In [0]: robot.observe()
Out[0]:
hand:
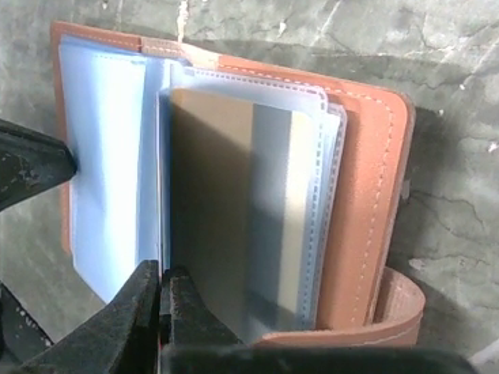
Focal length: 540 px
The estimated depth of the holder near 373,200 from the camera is 11.9 cm.
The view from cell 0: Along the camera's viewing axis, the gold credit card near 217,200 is 15.1 cm out.
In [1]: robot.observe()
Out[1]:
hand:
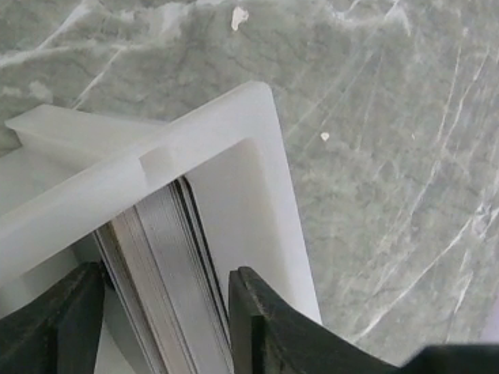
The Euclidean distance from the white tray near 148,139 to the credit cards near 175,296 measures 6.4 cm.
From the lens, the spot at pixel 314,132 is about 26.0 cm away.
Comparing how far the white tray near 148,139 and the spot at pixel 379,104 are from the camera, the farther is the spot at pixel 379,104.
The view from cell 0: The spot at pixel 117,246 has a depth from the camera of 19.2 cm.
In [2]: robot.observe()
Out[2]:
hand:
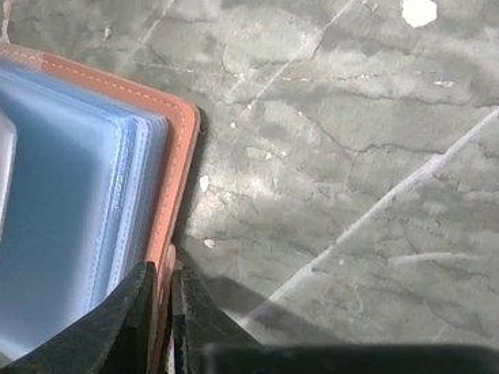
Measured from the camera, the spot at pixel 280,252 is 14.7 cm away.
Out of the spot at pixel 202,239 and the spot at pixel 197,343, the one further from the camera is the spot at pixel 202,239.
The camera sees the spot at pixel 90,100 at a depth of 14.6 cm.
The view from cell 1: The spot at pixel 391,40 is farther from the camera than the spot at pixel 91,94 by 10.6 cm.
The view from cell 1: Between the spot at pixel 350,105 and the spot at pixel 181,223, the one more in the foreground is the spot at pixel 181,223.
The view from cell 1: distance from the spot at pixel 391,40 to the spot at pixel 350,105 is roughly 4.3 cm
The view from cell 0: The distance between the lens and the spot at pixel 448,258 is 12.4 cm.
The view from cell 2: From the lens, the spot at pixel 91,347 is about 8.4 cm away.
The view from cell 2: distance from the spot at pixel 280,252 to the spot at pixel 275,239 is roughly 0.4 cm
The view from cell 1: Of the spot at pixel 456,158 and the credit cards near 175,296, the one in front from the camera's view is the credit cards near 175,296.
